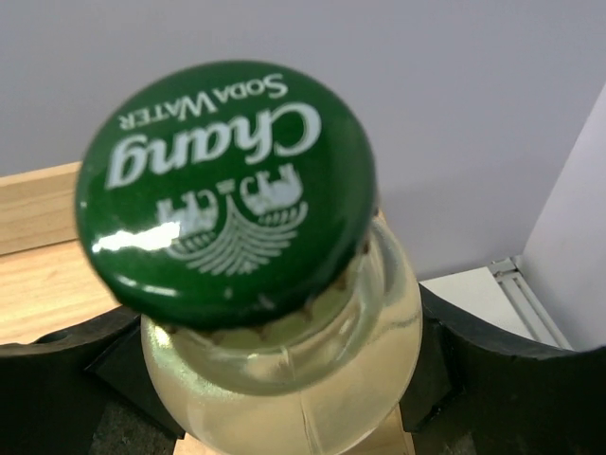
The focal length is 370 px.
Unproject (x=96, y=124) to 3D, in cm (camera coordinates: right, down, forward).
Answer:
(-22.0, -10.3, 37.7)

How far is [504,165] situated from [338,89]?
0.281 metres

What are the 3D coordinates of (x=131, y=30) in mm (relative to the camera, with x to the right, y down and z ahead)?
(-158, -171, 323)

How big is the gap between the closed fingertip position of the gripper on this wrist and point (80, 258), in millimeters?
183

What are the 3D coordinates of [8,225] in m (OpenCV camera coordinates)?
(-0.204, 0.000, 0.247)

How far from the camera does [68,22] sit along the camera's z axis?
309 mm

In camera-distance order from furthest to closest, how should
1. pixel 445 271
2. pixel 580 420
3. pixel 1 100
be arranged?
pixel 445 271 > pixel 1 100 > pixel 580 420

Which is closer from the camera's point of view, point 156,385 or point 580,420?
point 580,420

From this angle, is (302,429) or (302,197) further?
(302,429)

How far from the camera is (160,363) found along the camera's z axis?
0.085 meters

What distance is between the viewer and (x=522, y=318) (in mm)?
638

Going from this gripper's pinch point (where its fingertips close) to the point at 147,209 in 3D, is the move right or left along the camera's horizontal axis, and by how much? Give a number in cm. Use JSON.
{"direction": "left", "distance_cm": 2.0}

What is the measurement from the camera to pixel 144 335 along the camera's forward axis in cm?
8.6

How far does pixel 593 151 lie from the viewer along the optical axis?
0.490 meters

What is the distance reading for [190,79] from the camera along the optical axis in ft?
0.214

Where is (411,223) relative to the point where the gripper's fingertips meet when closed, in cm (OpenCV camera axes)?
(16.3, -2.2, 43.4)

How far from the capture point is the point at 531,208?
0.606m

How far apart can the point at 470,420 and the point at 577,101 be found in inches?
20.92

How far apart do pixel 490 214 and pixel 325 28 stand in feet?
1.346

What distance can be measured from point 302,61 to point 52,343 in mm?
355

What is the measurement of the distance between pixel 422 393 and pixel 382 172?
42.2cm

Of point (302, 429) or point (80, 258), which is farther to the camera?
point (80, 258)

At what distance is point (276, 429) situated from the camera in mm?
82

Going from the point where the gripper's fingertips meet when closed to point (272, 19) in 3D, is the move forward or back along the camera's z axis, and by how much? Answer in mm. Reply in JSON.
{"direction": "forward", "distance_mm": 187}

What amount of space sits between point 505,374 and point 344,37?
0.366 meters

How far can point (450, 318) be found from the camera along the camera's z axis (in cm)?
8.9

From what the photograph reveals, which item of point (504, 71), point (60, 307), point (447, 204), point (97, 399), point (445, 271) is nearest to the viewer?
point (97, 399)
